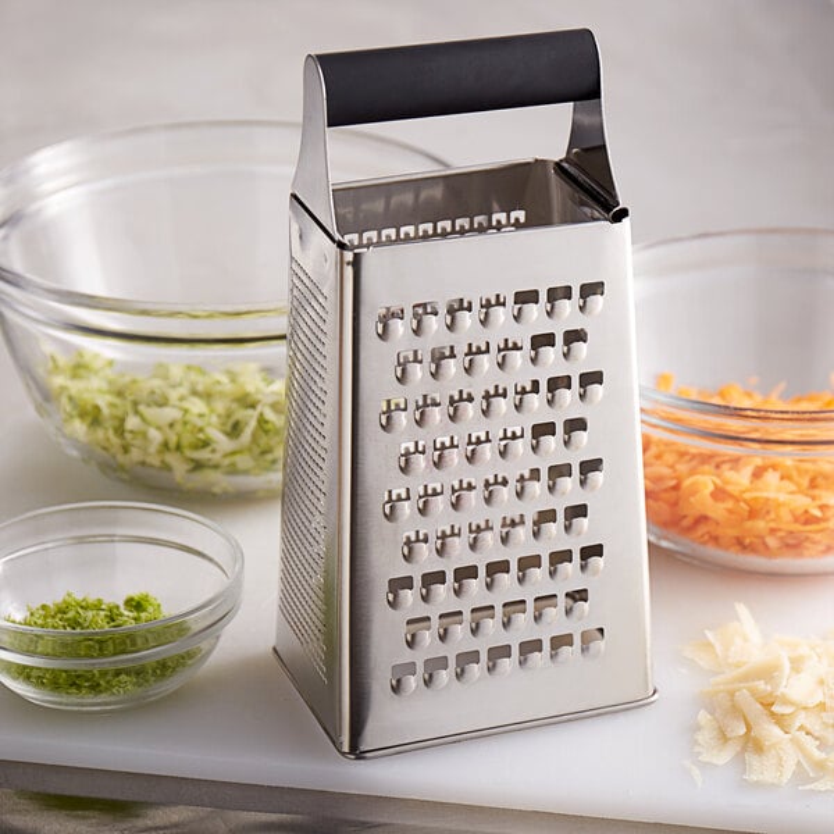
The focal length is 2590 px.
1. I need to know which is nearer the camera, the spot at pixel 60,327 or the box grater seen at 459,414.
The box grater seen at 459,414.
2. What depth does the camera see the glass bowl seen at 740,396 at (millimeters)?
1069 millimeters.
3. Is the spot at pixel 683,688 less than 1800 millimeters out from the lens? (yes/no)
Yes.
